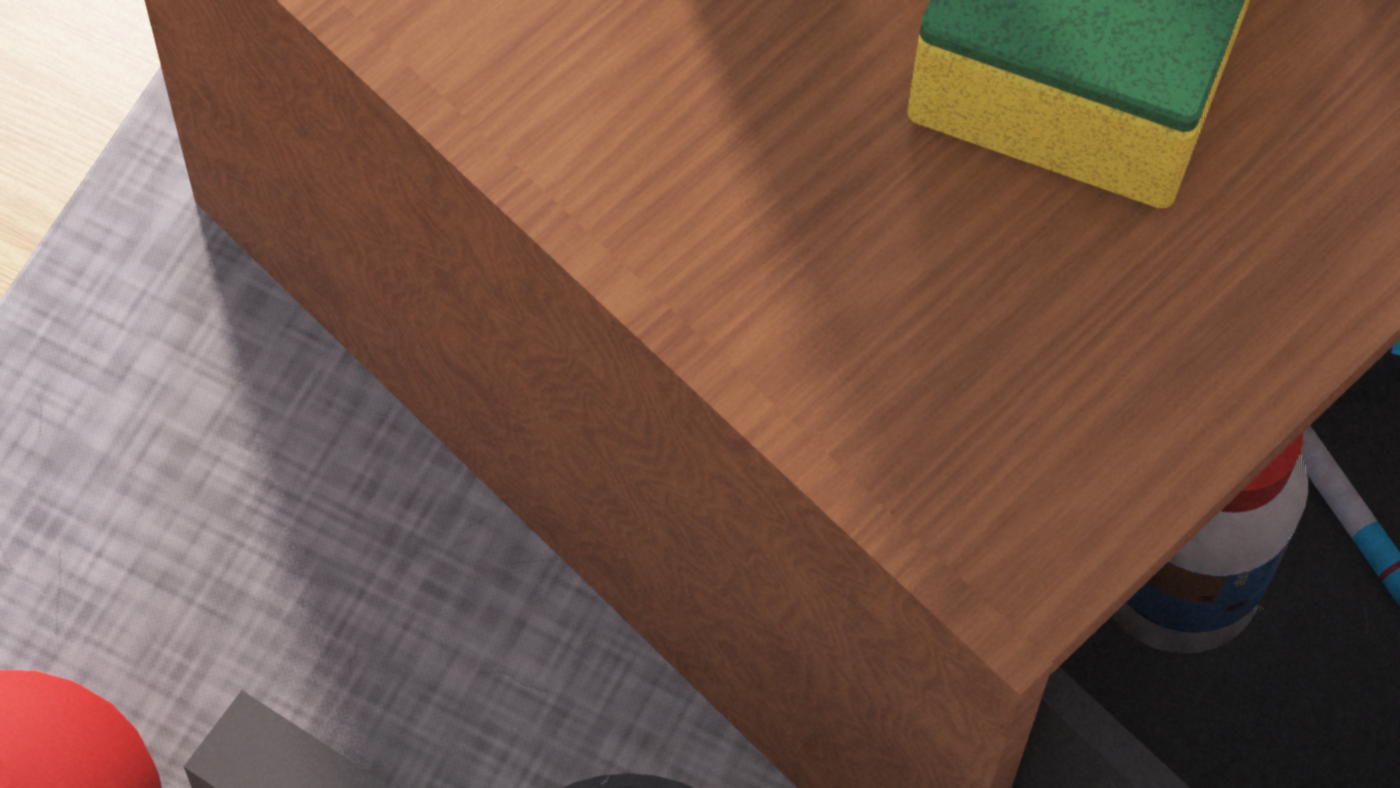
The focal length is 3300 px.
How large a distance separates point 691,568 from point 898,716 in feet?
0.23

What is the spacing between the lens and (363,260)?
2.657ft

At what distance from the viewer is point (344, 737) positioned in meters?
0.83

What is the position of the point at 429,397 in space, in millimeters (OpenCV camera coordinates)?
(-70, 1, 849)

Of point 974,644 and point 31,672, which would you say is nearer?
point 974,644

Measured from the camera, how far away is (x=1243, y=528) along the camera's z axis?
0.77 meters

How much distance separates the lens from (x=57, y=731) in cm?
76.8

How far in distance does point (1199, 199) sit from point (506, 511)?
231 mm

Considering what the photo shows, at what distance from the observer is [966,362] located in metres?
0.69

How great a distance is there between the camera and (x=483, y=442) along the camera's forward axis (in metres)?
0.84

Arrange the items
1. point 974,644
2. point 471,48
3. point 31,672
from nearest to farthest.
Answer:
1. point 974,644
2. point 471,48
3. point 31,672

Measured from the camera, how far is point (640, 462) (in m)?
0.75

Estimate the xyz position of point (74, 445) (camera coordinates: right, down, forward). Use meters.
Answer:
(-0.164, 0.014, 0.867)

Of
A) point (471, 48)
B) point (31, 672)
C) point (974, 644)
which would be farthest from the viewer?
point (31, 672)

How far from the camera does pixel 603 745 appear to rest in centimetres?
83.5

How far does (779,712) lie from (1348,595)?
15.5cm

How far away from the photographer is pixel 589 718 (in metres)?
0.84

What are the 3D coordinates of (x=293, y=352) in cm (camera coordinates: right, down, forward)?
(-10.8, -1.1, 87.9)

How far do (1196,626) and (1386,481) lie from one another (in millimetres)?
76

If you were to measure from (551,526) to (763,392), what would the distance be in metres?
0.17

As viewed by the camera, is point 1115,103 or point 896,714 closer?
point 1115,103

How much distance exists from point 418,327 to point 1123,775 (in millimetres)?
220
